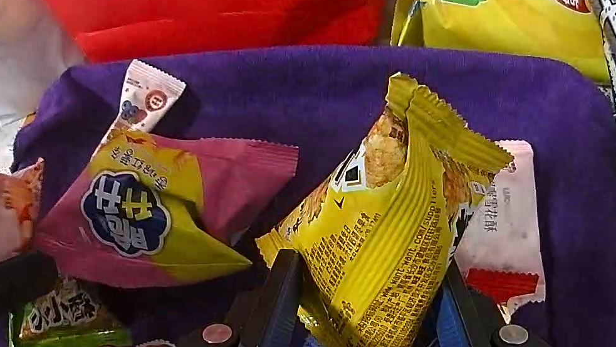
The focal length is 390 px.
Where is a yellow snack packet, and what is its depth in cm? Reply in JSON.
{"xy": [376, 234], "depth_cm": 8.7}
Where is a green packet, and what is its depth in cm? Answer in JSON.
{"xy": [63, 322], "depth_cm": 13.2}
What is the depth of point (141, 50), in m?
0.221
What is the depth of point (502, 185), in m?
0.165
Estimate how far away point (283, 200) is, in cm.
18.7
